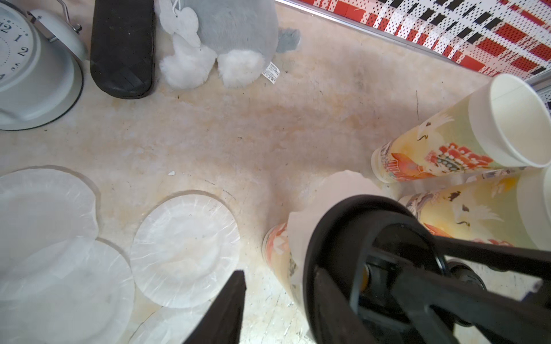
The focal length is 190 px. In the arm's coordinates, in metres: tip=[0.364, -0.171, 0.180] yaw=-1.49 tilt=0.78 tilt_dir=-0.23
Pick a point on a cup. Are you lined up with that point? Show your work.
Cup: pixel (492, 132)
Going straight down, the gripper lands at: (241, 247)
Offset right in the picture: about 0.200 m
Offset up in the picture: about 0.099 m
Picture right, in the arm's axes = (cos(yaw), sin(yaw)) = (cos(-1.49), sin(-1.49)) = (0.081, -0.997)
Picture up, in the arm's axes = (-sin(yaw), cos(yaw)) = (0.997, 0.081)
Move = offset right * picture right + offset up * picture up = 0.200 * (0.081, -0.997) + 0.099 * (0.997, 0.081) = (0.115, -0.191) m
Goal = tip + move = (0.364, -0.171) + (0.115, -0.191) = (0.479, -0.362) m
Length of the move = sqrt(0.115^2 + (-0.191)^2) = 0.223 m
Lined up (within 0.02 m)? 0.223 >= 0.02, so no
